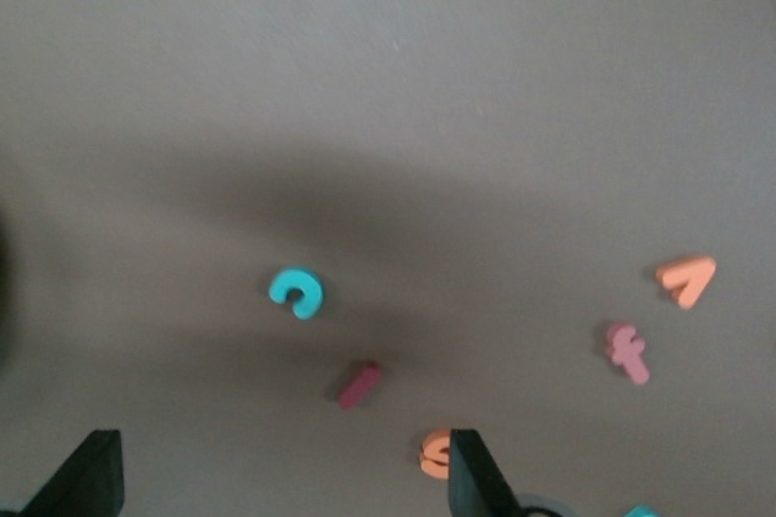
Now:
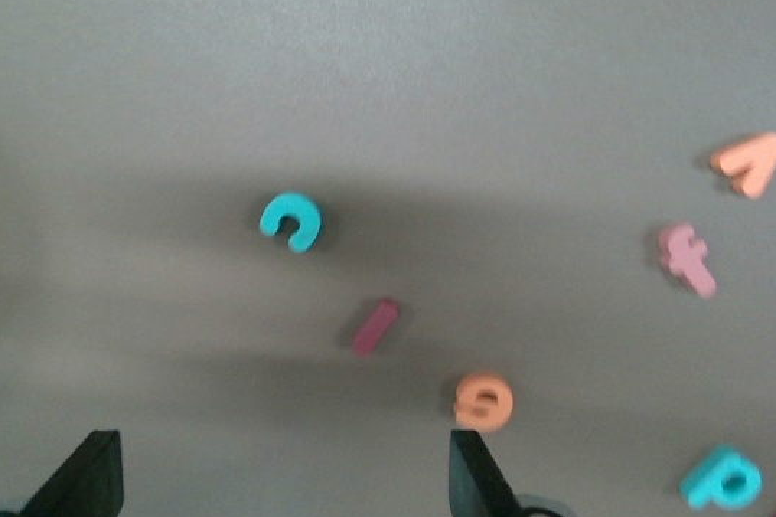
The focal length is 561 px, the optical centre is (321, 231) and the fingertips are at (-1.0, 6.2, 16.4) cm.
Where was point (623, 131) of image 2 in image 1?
[587, 242]
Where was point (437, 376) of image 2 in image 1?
[407, 430]
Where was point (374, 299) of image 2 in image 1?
[361, 362]
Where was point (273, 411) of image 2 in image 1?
[265, 447]
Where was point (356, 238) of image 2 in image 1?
[351, 310]
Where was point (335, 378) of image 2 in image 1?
[320, 425]
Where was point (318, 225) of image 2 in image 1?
[319, 300]
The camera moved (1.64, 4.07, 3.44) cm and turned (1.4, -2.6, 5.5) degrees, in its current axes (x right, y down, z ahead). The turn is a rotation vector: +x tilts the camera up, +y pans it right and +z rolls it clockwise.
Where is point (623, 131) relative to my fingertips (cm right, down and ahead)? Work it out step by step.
Match in image 1: (587, 242)
Lens distortion: small
Without the rotation = (587, 242) rotated by (-1.4, 2.6, -5.5) degrees = (619, 229)
Parallax in y = 229 - 131 = 98 px
Pixels from centre = 229 - 231 = -2 px
Depth = (focal length * move down - pixels from centre * move ahead) / parallax = (561 * 4.07 - (-2) * 3.44) / 98 = (2283.27 - (-6.88)) / 98 = 2290.15 / 98 = 23.4 cm
Right of the camera = (x - centre x) * depth / focal length = (623 - 321) * 23.4 / 561 = 12.6 cm
Down from the camera = (y - centre y) * depth / focal length = (131 - 231) * 23.4 / 561 = -4.2 cm
From the fingertips = (right, down, depth) - fingertips = (12.6, -4.2, 23.4) - (-1.0, 6.2, 16.4) = (13.6, -10.4, 7.0) cm
Is that point where the fingertips would close? no
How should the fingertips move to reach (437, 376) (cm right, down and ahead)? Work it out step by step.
Match in image 1: (407, 430)
Lens distortion: small
Without the rotation = (407, 430) rotated by (-1.4, 2.6, -5.5) degrees = (454, 437)
Parallax in y = 437 - 376 = 61 px
Pixels from centre = 437 - 231 = 206 px
Depth = (focal length * move down - pixels from centre * move ahead) / parallax = (561 * 4.07 - 206 * 3.44) / 61 = (2283.27 - 708.64) / 61 = 1574.63 / 61 = 25.8 cm
Right of the camera = (x - centre x) * depth / focal length = (437 - 321) * 25.8 / 561 = 5.3 cm
Down from the camera = (y - centre y) * depth / focal length = (376 - 231) * 25.8 / 561 = 6.7 cm
From the fingertips = (right, down, depth) - fingertips = (5.3, 6.7, 25.8) - (-1.0, 6.2, 16.4) = (6.3, 0.5, 9.4) cm
Is that point where the fingertips would close? no
